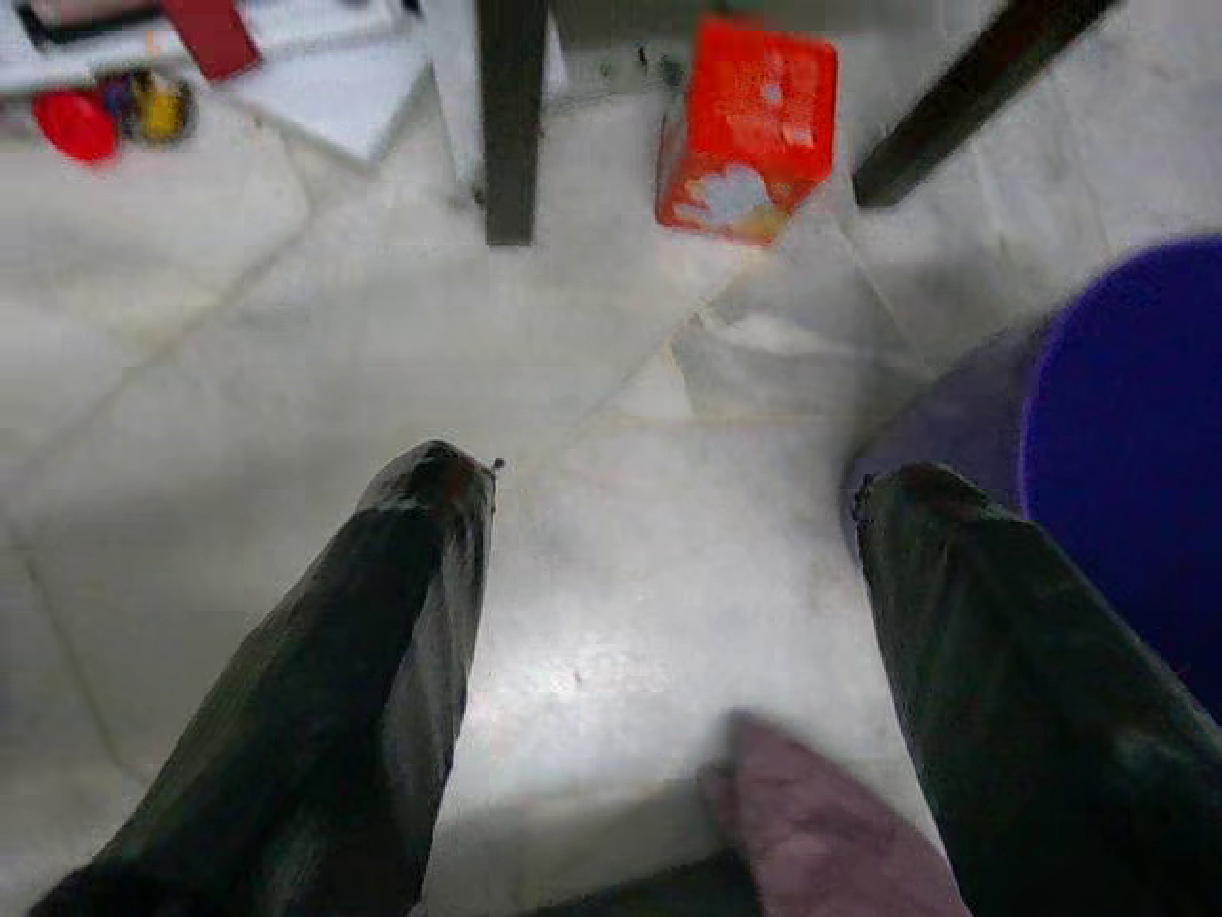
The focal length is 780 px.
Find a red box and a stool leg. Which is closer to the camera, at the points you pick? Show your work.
Red box: at (747, 130), depth ~ 57.7 cm
Stool leg: at (512, 115), depth ~ 47.0 cm
Depths: 47.0 < 57.7
Closer to the camera: stool leg
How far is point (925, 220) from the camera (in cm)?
72.7
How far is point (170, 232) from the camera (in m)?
0.62
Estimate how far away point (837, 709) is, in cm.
66.3
